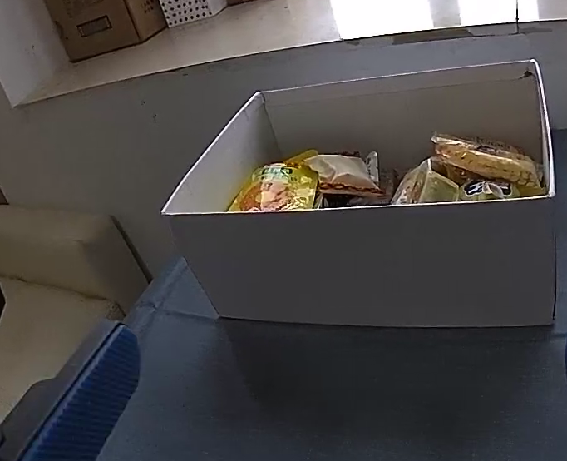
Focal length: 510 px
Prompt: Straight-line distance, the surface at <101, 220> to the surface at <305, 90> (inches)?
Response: 24.2 in

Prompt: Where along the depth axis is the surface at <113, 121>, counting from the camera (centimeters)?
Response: 80.1 cm

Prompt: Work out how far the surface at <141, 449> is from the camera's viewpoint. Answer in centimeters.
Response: 36.9 cm

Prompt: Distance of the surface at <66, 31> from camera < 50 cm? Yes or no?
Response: no

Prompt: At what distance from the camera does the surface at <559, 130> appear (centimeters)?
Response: 50.9 cm

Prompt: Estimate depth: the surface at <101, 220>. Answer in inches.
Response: 38.2 in

